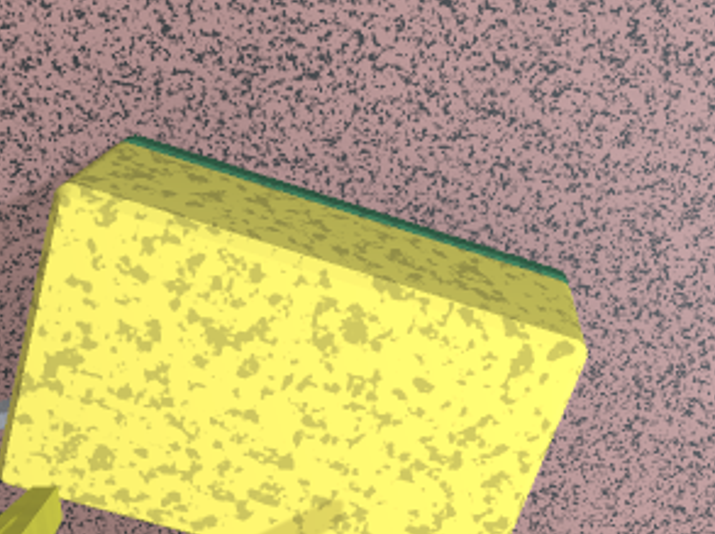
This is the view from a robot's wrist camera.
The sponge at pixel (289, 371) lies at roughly 0.188 m from the camera.
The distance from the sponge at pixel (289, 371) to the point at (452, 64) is 0.073 m.
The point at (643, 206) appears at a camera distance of 0.209 m.
